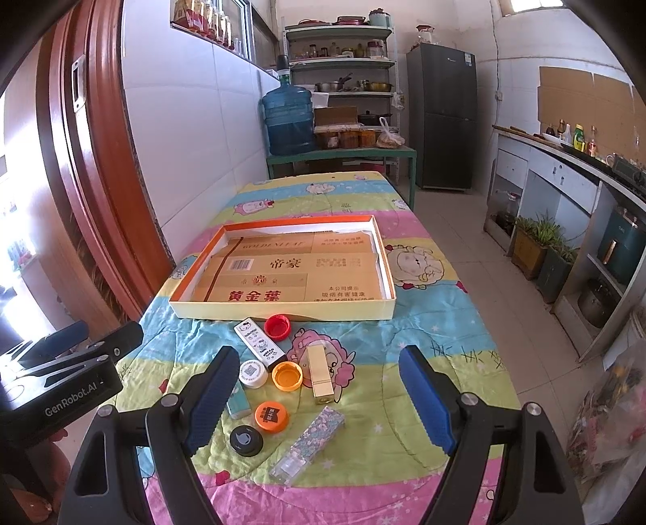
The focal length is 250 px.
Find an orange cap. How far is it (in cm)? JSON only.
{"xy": [287, 376], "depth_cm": 24.1}
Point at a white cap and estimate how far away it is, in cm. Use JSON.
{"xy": [253, 373], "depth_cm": 23.5}
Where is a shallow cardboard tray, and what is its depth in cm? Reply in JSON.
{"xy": [283, 311], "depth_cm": 29.1}
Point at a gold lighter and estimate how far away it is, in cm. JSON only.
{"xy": [320, 376], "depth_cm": 22.5}
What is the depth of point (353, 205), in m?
0.575
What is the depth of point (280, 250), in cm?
42.9
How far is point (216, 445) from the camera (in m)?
0.183
